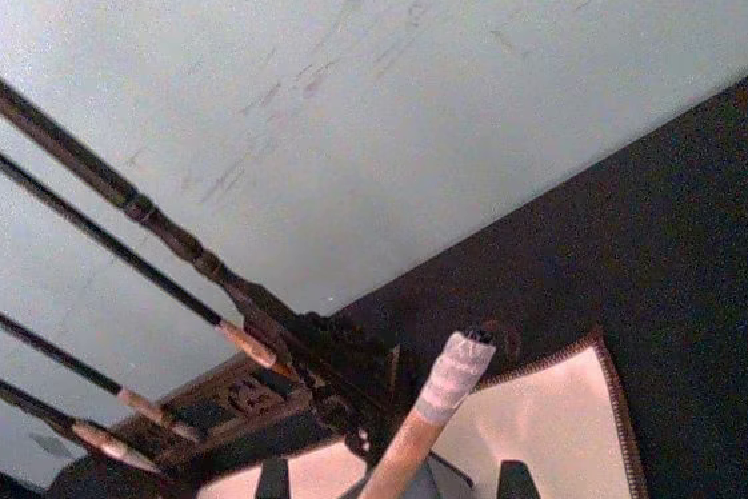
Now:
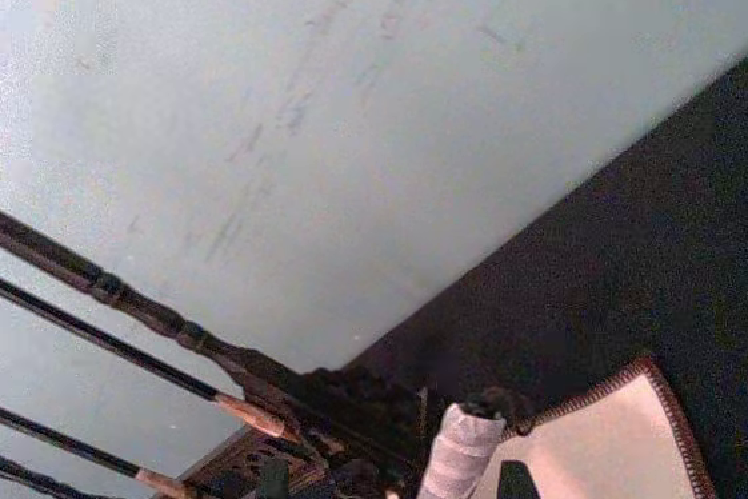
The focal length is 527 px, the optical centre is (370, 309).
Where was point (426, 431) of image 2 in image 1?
[394, 383]
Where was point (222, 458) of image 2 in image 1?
[203, 386]
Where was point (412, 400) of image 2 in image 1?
[386, 354]
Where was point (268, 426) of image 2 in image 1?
[262, 356]
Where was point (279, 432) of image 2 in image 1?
[270, 363]
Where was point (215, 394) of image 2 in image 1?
[219, 320]
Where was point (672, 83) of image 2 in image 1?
[647, 110]
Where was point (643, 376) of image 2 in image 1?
[591, 349]
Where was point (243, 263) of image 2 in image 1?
[235, 212]
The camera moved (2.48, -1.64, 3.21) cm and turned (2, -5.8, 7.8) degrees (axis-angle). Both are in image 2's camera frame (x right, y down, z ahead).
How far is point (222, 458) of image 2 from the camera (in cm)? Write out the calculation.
In image 1: (203, 386)
Lens distortion: small
Corrected for the turn = (203, 386) rotated by (-2, 5.8, -7.8) degrees = (272, 421)
Parallax in x = 272 - 222 = 50 px
Pixels from centre = 272 - 370 = -98 px
Depth = (focal length · move right - pixels from centre · move ahead) / parallax = (527 · 2.48 - (-98) · 3.21) / 50 = (1306.96 - (-314.58)) / 50 = 1621.54 / 50 = 32.4 cm
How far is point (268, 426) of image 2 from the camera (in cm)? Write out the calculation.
In image 1: (262, 356)
Lens distortion: small
Corrected for the turn = (262, 356) rotated by (-2, 5.8, -7.8) degrees = (325, 384)
Parallax in x = 325 - 268 = 57 px
Pixels from centre = 325 - 370 = -45 px
Depth = (focal length · move right - pixels from centre · move ahead) / parallax = (527 · 2.48 - (-45) · 3.21) / 57 = (1306.96 - (-144.45)) / 57 = 1451.41 / 57 = 25.5 cm
